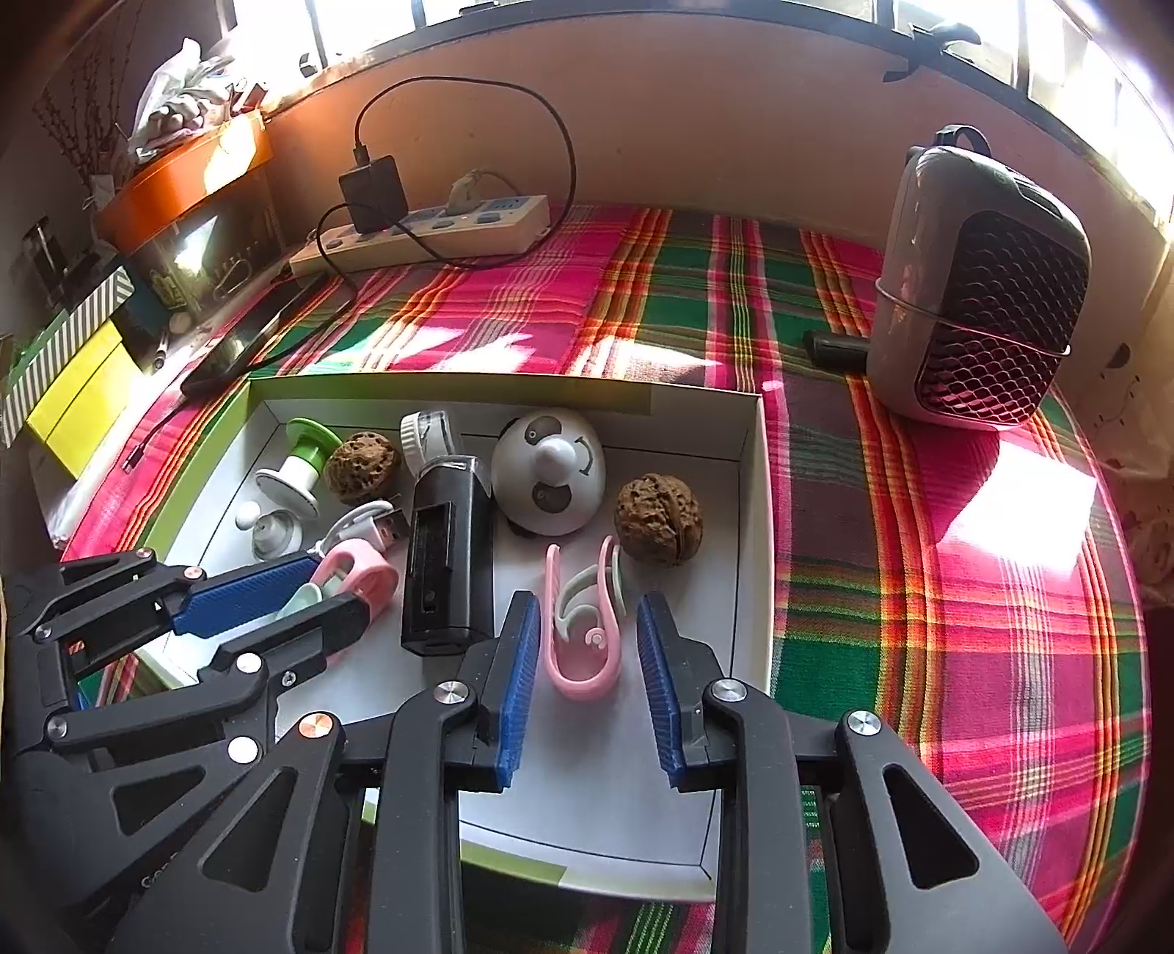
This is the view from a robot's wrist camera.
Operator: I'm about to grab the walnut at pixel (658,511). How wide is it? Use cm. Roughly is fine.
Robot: 3 centimetres
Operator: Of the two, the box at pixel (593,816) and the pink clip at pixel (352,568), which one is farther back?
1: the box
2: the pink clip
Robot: 2
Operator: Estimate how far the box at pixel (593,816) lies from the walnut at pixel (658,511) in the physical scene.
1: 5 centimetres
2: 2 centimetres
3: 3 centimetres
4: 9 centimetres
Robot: 4
